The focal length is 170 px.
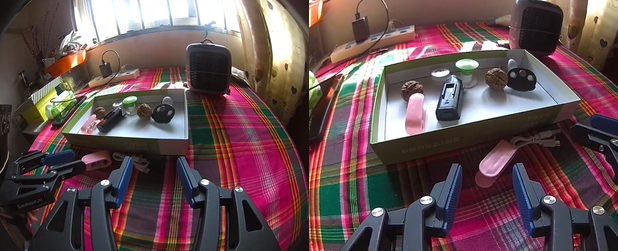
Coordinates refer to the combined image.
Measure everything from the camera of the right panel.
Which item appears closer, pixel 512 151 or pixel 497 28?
pixel 512 151

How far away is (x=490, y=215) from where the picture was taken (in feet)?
0.411

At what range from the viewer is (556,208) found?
63 millimetres

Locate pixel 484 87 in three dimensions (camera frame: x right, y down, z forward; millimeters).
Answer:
(30, -55, 237)

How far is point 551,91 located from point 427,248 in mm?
249

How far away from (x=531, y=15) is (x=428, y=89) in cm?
24.4

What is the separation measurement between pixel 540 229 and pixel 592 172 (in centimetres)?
14.2

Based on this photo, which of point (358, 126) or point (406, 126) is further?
point (358, 126)

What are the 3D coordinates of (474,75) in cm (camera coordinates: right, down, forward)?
(1.7, -8.0, 25.8)

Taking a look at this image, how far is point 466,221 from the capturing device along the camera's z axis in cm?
12.2

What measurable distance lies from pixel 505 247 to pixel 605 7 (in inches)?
40.53

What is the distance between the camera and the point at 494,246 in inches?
4.19

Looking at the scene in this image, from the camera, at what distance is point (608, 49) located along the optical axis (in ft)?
1.909

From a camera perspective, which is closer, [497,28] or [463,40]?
[463,40]

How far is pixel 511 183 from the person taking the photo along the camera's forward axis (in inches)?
5.68

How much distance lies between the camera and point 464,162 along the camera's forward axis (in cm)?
16.0

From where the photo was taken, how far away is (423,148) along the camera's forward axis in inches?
5.86
